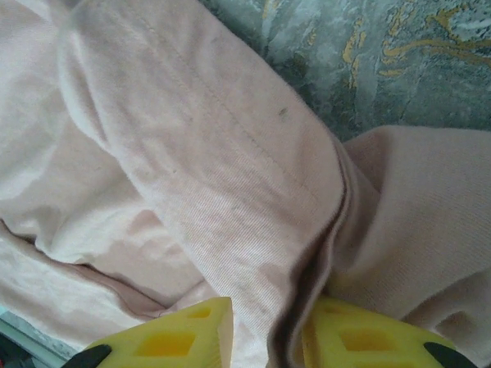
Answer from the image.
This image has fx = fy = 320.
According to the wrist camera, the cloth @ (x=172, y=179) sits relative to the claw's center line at 0.028 m up.
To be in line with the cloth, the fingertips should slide 0.032 m to the left.
